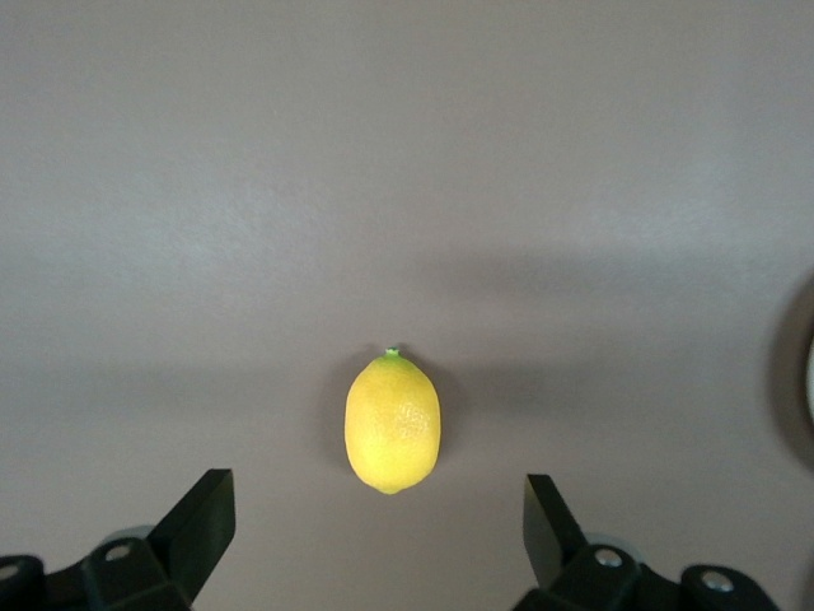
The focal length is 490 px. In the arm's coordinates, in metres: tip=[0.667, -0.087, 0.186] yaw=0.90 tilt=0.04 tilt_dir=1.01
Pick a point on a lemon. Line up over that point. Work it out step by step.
Lemon: at (392, 421)
Going straight down, the gripper lands at: (384, 396)
Gap right in the picture ≈ 0.005 m
Gap up in the picture ≈ -0.014 m
Picture right, in the arm's axes = (cos(yaw), sin(yaw)) = (cos(0.90), sin(0.90)) = (0.622, 0.783)
Picture up, in the arm's axes = (-sin(yaw), cos(yaw)) = (-0.783, 0.622)
Move = gap right * picture right + gap up * picture up = 0.005 * (0.622, 0.783) + (-0.014) * (-0.783, 0.622) = (0.014, -0.005) m
Goal = tip + move = (0.667, -0.087) + (0.014, -0.005) = (0.681, -0.092) m
Length of the move = sqrt(0.014^2 + (-0.005)^2) = 0.015 m
Lined up to begin with (within 0.02 m)? 0.015 < 0.02, so yes
